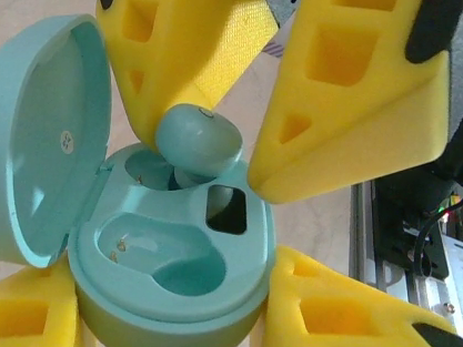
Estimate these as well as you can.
(1) Pretend the robot grabs the earbud and brings it to the lid. Does the gripper carry it left or right in the frame?
Solution: left
(2) To place the earbud at the light-blue charging case at (39, 176), which direction across the image would it travel, left or right?
Solution: left
(3) Which vertical direction in the frame gets the light-blue charging case at (39, 176) over to the lid?
Solution: up
(4) is the earbud too wide for a gripper opening of 0.032 m?
Solution: Nope
